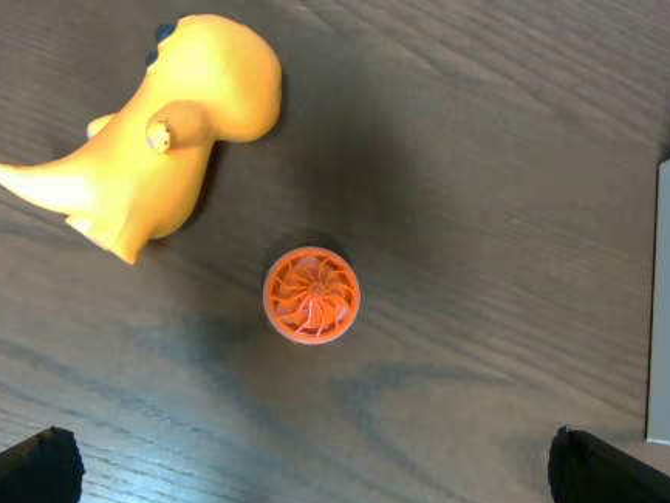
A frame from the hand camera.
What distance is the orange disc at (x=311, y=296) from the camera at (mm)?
259 mm
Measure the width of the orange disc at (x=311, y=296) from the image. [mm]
51 mm
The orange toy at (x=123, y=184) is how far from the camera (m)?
0.224 m
